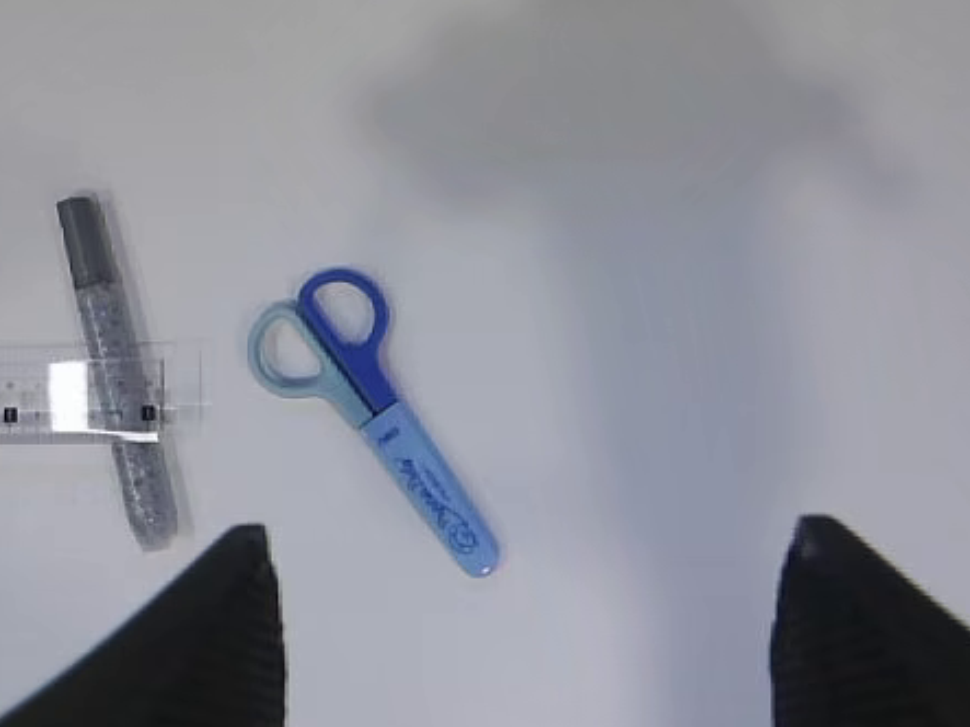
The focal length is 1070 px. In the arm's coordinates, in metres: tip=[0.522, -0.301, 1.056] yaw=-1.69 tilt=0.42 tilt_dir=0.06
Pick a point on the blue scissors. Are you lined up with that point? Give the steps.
Blue scissors: at (373, 417)
Going straight down, the gripper lands at: (567, 385)
Gap right in the picture ≈ -0.069 m
Gap up in the picture ≈ -0.010 m
Picture right, in the arm's axes = (cos(yaw), sin(yaw)) = (cos(-1.69), sin(-1.69)) = (-0.119, -0.993)
Picture up, in the arm's axes = (-sin(yaw), cos(yaw)) = (0.993, -0.119)
Move = gap right · picture right + gap up · picture up = -0.069 · (-0.119, -0.993) + (-0.010) · (0.993, -0.119) = (-0.002, 0.070) m
Target = tip + move = (0.522, -0.301) + (-0.002, 0.070) = (0.520, -0.231) m
Distance to move = √((-0.002)² + 0.070²) = 0.070 m
Lined up (within 0.02 m)? 0.070 ≥ 0.02, so no
